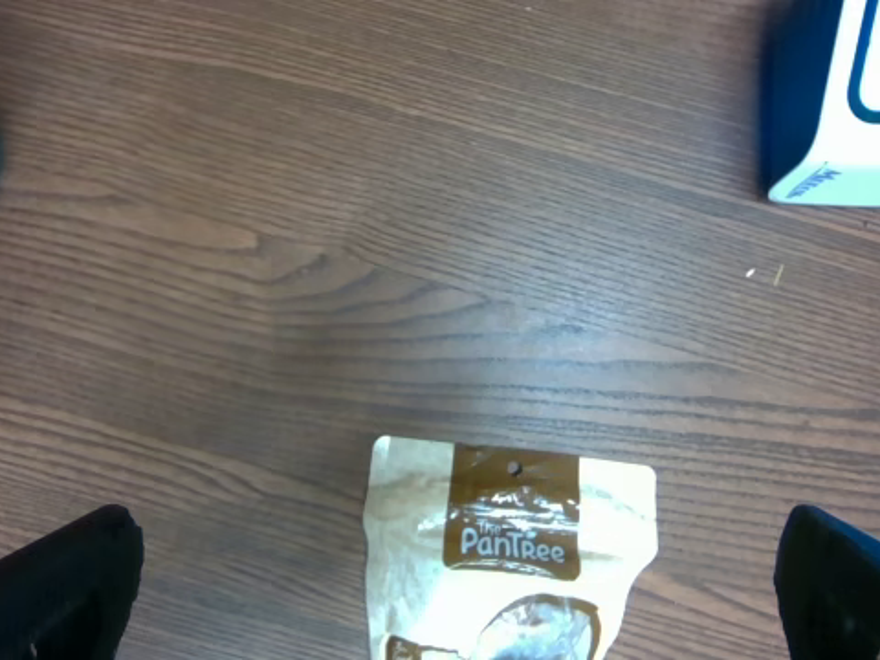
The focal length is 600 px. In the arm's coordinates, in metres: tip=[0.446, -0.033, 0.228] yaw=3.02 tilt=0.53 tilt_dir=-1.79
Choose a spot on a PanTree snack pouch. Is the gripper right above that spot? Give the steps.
PanTree snack pouch: pixel (514, 538)
Where the gripper would land: (423, 423)
Offset right in the image ≈ 0.048 m
Offset up in the image ≈ -0.058 m
Image right, in the arm's axes = (cos(yaw), sin(yaw)) = (cos(3.02), sin(3.02)) = (-0.993, 0.121)
Image up, in the arm's axes = (-sin(yaw), cos(yaw)) = (-0.121, -0.993)
Move = offset right * image right + offset up * image up = 0.048 * (-0.993, 0.121) + (-0.058) * (-0.121, -0.993) = (-0.041, 0.063) m
Goal = tip + move = (0.446, -0.033) + (-0.041, 0.063) = (0.405, 0.030) m
Length of the move = sqrt((-0.041)^2 + 0.063^2) = 0.075 m
Lined up (within 0.02 m)? 0.075 >= 0.02, so no
